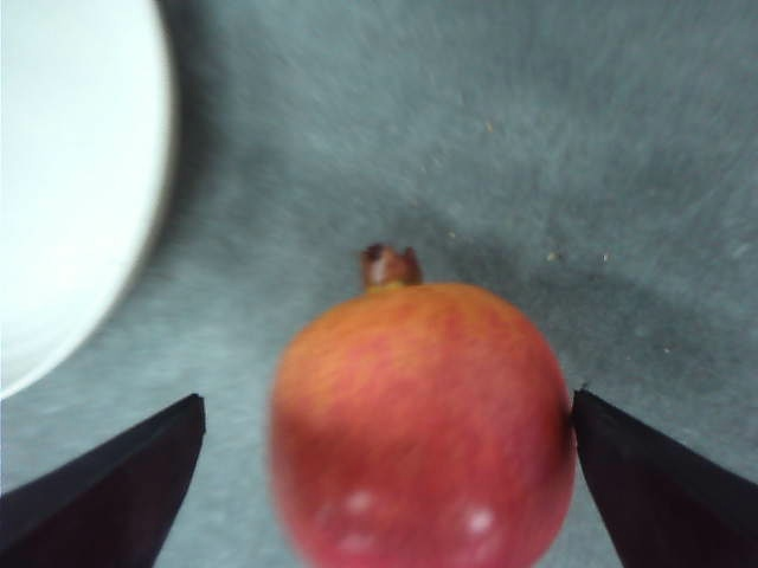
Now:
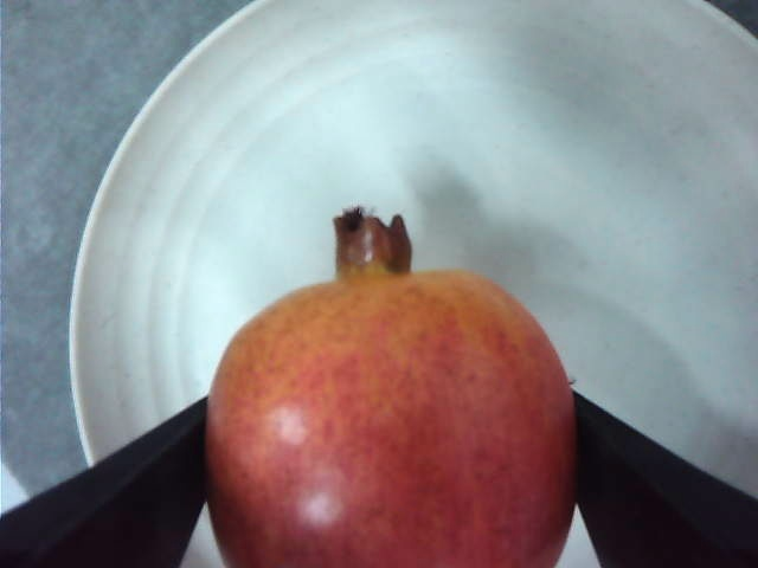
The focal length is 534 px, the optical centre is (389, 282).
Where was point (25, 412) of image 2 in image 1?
out of view
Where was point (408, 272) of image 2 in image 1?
moved
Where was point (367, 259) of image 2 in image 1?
moved
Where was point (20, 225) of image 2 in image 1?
out of view
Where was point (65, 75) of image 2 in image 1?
out of view
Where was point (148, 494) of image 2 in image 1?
on the gripper
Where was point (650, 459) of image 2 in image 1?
on the gripper
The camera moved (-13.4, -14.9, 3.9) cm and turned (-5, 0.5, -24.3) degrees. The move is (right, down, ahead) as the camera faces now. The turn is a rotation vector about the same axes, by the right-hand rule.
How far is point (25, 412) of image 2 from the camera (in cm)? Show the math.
Same point in image 1: out of view, so can't triangulate
Depth by eye ≈ 18.2 cm
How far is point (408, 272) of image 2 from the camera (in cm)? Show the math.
Same point in image 1: it moved, so can't triangulate
Depth by eye ≈ 10.4 cm
